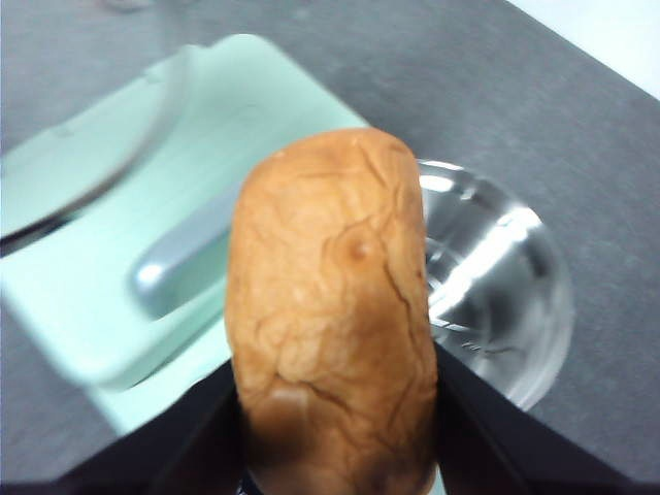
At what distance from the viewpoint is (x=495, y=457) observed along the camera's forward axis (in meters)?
0.074

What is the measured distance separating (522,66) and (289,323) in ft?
1.651

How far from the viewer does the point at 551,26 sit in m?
0.526

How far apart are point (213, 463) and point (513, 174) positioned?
1.360 feet

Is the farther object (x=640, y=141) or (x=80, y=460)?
(x=640, y=141)

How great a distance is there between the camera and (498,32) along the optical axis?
1.694ft

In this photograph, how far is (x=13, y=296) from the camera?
0.913 feet

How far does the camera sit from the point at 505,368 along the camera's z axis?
0.251 m

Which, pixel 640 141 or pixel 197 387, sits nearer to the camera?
pixel 197 387

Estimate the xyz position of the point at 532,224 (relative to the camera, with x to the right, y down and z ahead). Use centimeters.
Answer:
(10.7, -1.2, 25.7)

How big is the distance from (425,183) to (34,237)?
0.792ft

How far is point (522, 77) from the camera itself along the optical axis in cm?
49.2

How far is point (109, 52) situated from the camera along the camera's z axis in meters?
0.461

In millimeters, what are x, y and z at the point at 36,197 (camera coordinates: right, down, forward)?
(-194, -31, 300)

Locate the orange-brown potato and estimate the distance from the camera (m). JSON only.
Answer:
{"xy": [330, 320], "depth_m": 0.087}

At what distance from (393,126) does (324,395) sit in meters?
0.397

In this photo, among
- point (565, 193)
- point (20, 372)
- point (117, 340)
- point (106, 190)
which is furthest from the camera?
point (565, 193)

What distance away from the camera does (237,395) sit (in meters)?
0.096
